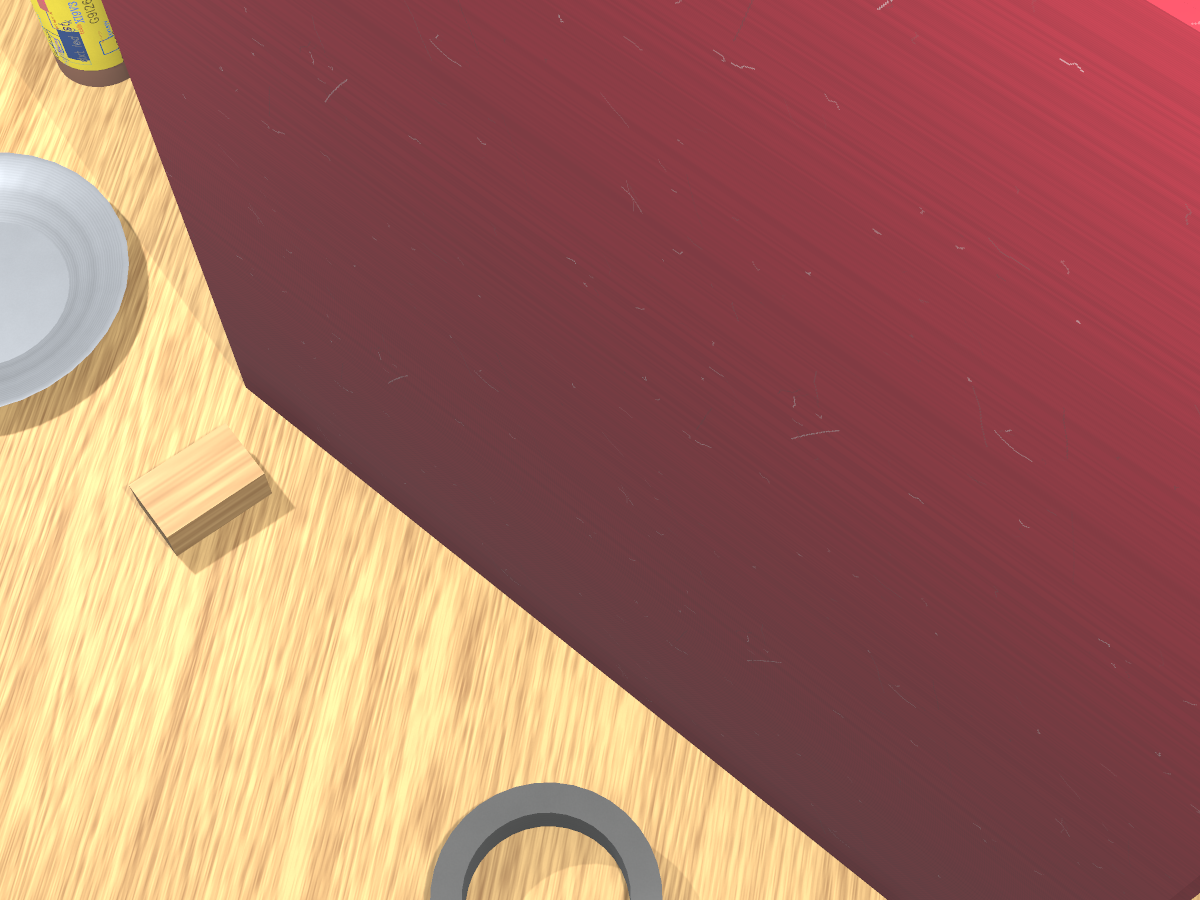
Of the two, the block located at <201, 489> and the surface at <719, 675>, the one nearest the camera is the surface at <719, 675>.
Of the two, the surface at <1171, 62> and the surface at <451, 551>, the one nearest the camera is the surface at <1171, 62>.
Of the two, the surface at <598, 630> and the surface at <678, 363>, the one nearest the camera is the surface at <678, 363>.
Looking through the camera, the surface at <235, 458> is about 915 mm away.
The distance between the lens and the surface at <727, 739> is 827 mm.
